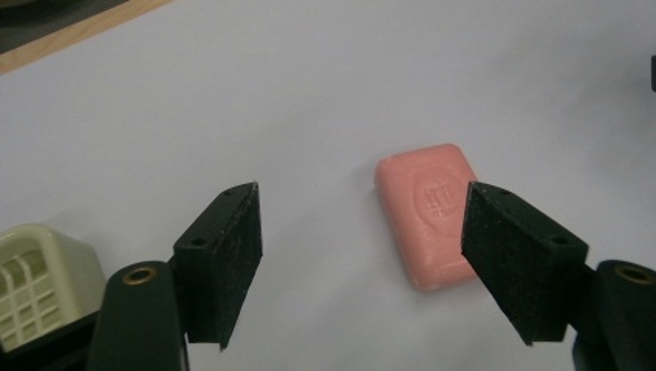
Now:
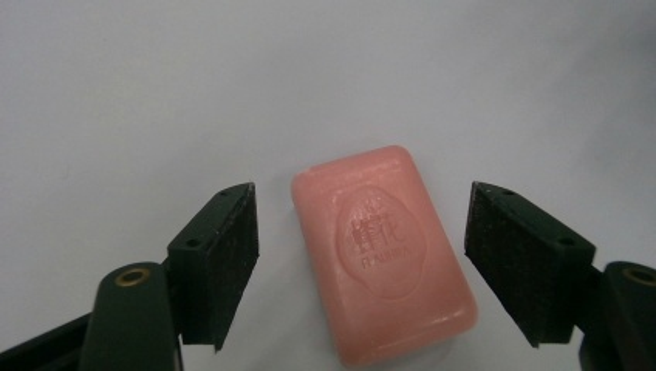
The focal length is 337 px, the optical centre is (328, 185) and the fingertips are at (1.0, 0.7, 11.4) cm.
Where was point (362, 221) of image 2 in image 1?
[431, 189]
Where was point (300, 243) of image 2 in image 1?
[378, 210]
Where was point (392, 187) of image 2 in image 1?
[450, 169]
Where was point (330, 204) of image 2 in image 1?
[408, 178]
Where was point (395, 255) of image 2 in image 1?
[455, 210]
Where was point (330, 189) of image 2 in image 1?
[407, 168]
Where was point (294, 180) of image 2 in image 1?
[379, 163]
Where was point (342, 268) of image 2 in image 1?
[419, 217]
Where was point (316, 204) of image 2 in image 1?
[398, 178]
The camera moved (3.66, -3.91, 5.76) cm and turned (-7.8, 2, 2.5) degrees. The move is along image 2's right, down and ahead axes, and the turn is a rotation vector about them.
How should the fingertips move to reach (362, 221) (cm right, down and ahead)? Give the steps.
Match in image 1: (431, 189)
Lens distortion: small
With the camera's turn undone = (431, 189) rotated by (7.8, -2, -2.5) degrees = (418, 139)
Parallax in y = 139 - 221 = -82 px
Pixels from centre = 139 - 185 = -46 px
Depth = (focal length * move down - pixels from centre * move ahead) / parallax = (337 * (-3.91) - (-46) * 5.76) / (-82) = (-1317.67 - (-264.96)) / (-82) = -1052.71 / (-82) = 12.8 cm
Right of the camera = (x - centre x) * depth / focal length = (362 - 328) * 12.8 / 337 = 1.3 cm
Down from the camera = (y - centre y) * depth / focal length = (221 - 185) * 12.8 / 337 = 1.4 cm
Offset = (right, down, depth) - fingertips = (1.3, 1.4, 12.8) - (1.0, 0.7, 11.4) = (0.3, 0.7, 1.4) cm
Between the fingers? maybe
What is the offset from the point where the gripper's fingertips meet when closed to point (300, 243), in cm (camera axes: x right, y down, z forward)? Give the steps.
Match in image 1: (378, 210)
Lens distortion: small
With the camera's turn undone = (378, 210) rotated by (7.8, -2, -2.5) degrees = (366, 162)
Parallax in y = 162 - 243 = -81 px
Pixels from centre = 162 - 185 = -23 px
Depth = (focal length * move down - pixels from centre * move ahead) / parallax = (337 * (-3.91) - (-23) * 5.76) / (-81) = (-1317.67 - (-132.48)) / (-81) = -1185.19 / (-81) = 14.6 cm
Right of the camera = (x - centre x) * depth / focal length = (300 - 328) * 14.6 / 337 = -1.2 cm
Down from the camera = (y - centre y) * depth / focal length = (243 - 185) * 14.6 / 337 = 2.5 cm
Offset = (right, down, depth) - fingertips = (-1.2, 2.5, 14.6) - (1.0, 0.7, 11.4) = (-2.2, 1.8, 3.2) cm
Between the fingers? no
